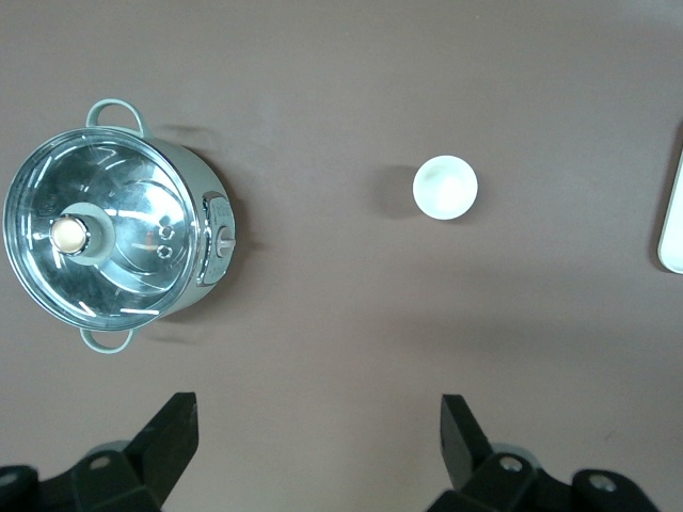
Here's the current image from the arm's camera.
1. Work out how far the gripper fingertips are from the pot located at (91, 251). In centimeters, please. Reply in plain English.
roughly 39.0 cm
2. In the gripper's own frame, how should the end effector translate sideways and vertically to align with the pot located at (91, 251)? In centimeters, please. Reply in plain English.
It's 26.4 cm to the left and 4.8 cm up.
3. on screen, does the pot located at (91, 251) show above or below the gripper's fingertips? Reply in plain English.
In the image, the pot located at (91, 251) is above the gripper's fingertips.
